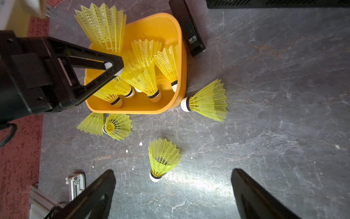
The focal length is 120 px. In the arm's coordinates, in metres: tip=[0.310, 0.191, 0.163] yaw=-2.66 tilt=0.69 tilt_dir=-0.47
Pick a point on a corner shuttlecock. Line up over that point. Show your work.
Corner shuttlecock: pixel (206, 100)
Where the gripper would land: (208, 142)
Gap right in the image: about 0.007 m
Gap up in the image: about 0.067 m
Image right, in the arm's axes = (cos(yaw), sin(yaw)) = (cos(-2.66), sin(-2.66)) = (-0.886, -0.463)
Image up, in the arm's axes = (-sin(yaw), cos(yaw)) = (0.463, -0.886)
Move = gap right * image right + gap up * image up = 0.007 * (-0.886, -0.463) + 0.067 * (0.463, -0.886) = (0.025, -0.063) m
New position = tip + move = (0.310, 0.191) + (0.025, -0.063) = (0.335, 0.128) m
Length of the move = sqrt(0.025^2 + (-0.063)^2) = 0.068 m
Lined up already (within 0.02 m)? 0.068 >= 0.02, so no
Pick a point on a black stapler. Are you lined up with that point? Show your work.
Black stapler: pixel (189, 31)
Where the gripper would land: (208, 142)
Gap right in the image: about -0.023 m
Gap up in the image: about 0.185 m
Image right, in the arm's axes = (cos(yaw), sin(yaw)) = (cos(-2.66), sin(-2.66)) = (-0.886, -0.463)
Image up, in the arm's axes = (-sin(yaw), cos(yaw)) = (0.463, -0.886)
Move = gap right * image right + gap up * image up = -0.023 * (-0.886, -0.463) + 0.185 * (0.463, -0.886) = (0.106, -0.153) m
New position = tip + move = (0.310, 0.191) + (0.106, -0.153) = (0.416, 0.038) m
Length of the move = sqrt(0.106^2 + (-0.153)^2) = 0.186 m
Lined up (within 0.02 m)? 0.186 >= 0.02, so no
